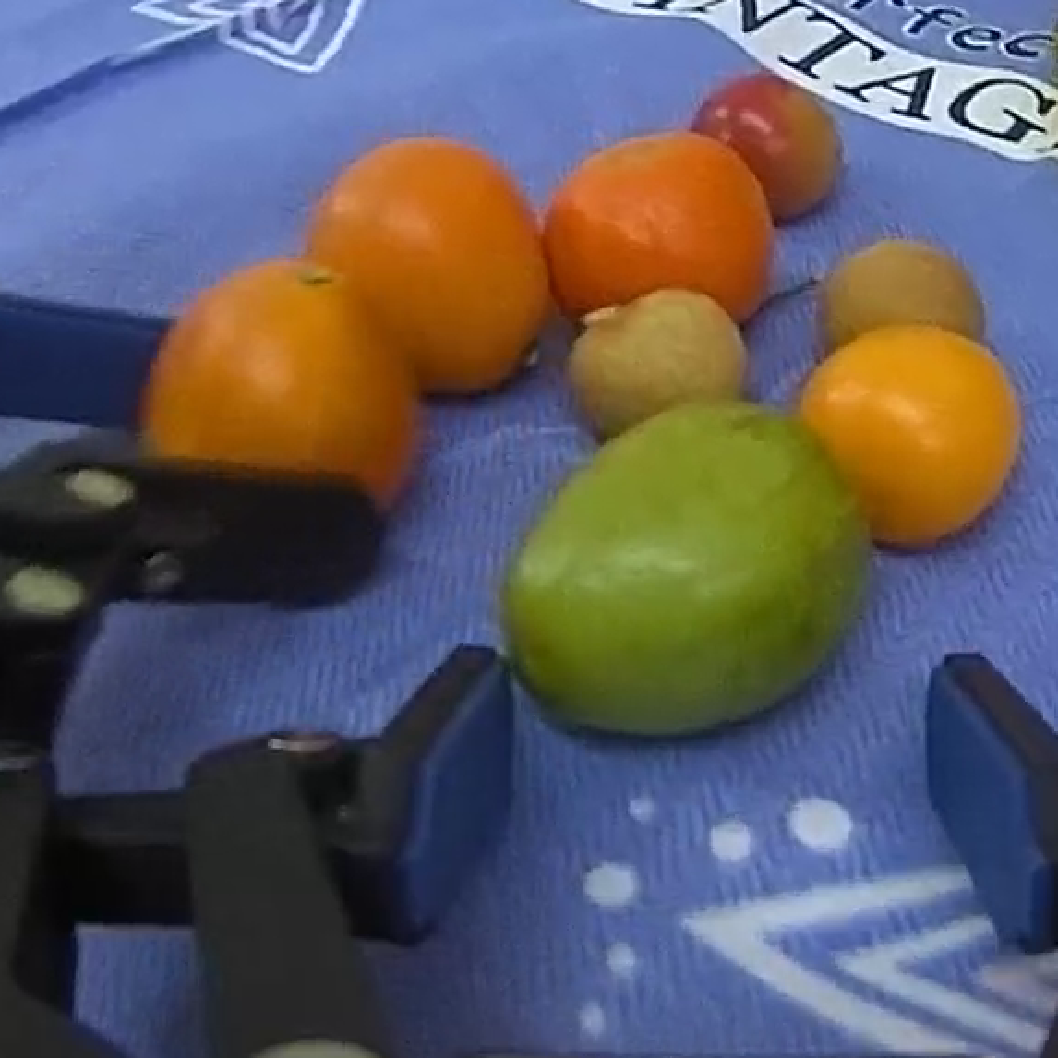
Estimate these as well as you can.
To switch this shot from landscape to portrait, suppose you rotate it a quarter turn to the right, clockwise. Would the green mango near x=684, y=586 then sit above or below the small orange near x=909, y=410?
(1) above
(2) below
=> 1
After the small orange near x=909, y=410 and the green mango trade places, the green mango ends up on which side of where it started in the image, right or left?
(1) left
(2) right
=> 2
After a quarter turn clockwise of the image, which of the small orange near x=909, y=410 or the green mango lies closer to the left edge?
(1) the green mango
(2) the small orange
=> 1
